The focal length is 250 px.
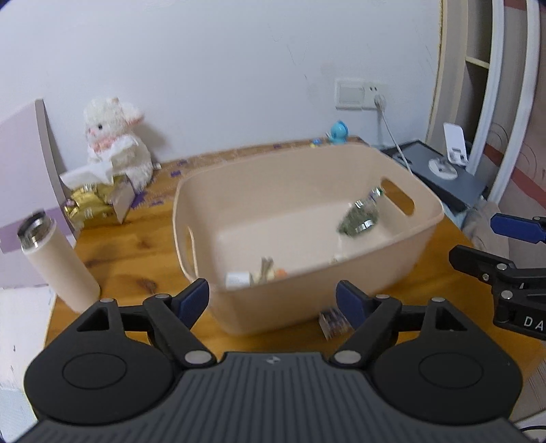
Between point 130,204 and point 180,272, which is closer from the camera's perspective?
point 180,272

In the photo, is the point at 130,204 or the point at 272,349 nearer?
the point at 272,349

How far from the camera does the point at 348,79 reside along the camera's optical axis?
0.603m

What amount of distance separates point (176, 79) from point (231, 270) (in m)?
0.468

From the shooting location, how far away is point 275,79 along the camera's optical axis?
0.568 m

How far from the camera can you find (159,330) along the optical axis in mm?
73

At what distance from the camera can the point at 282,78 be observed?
57.1 cm

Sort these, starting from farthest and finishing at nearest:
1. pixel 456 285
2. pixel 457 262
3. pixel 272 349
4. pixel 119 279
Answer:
pixel 119 279, pixel 456 285, pixel 272 349, pixel 457 262

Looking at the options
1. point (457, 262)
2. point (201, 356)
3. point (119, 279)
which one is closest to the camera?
point (201, 356)

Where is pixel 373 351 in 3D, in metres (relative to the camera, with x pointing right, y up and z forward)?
(0.029, -0.037, 0.062)

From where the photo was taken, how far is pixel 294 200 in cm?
41.3

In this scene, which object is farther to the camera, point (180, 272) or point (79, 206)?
point (79, 206)

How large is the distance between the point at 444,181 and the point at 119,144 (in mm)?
815

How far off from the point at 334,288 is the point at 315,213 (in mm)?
207

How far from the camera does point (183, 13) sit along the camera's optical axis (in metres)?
0.402

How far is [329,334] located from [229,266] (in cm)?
17.1

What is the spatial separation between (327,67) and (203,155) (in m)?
0.409

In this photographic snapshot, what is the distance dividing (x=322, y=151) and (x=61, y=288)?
435 millimetres

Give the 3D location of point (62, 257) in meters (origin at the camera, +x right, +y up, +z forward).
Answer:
(-0.268, -0.045, 0.240)

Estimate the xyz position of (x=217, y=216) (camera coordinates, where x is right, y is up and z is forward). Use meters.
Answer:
(-0.085, 0.009, 0.384)

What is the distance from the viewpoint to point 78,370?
4.2 cm

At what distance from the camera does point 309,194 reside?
415 millimetres

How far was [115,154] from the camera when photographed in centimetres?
44.1
